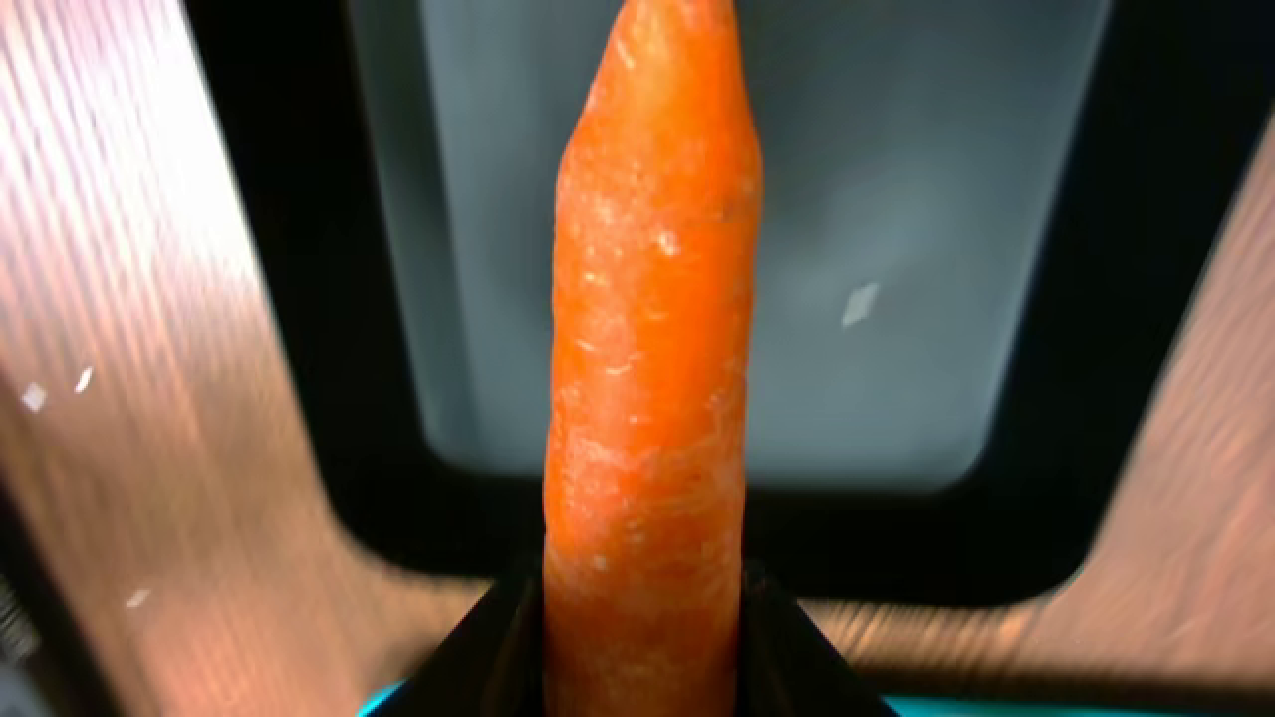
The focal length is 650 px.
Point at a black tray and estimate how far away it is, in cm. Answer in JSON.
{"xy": [1116, 399], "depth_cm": 14.0}
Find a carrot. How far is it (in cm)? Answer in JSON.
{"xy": [654, 359], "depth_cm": 7.0}
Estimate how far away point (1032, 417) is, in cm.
16.6
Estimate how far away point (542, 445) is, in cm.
19.7
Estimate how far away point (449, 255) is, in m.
0.174
